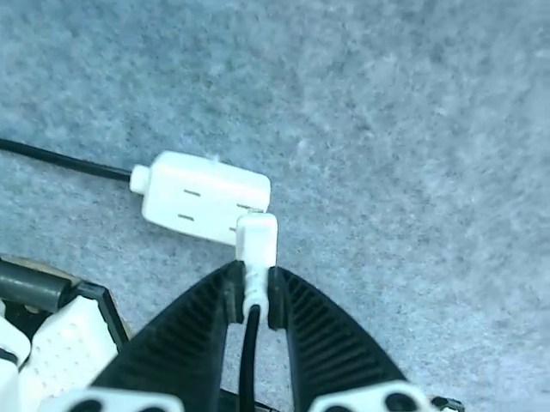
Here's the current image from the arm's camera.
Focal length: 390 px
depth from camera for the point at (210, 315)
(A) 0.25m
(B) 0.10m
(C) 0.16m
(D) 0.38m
(B) 0.10m

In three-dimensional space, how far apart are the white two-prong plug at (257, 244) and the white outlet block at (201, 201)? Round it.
0.04m.

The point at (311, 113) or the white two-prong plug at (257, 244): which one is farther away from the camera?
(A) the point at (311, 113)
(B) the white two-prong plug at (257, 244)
(A) the point at (311, 113)

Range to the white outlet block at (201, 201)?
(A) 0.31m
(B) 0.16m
(B) 0.16m

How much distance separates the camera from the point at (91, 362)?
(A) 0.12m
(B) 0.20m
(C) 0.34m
(B) 0.20m

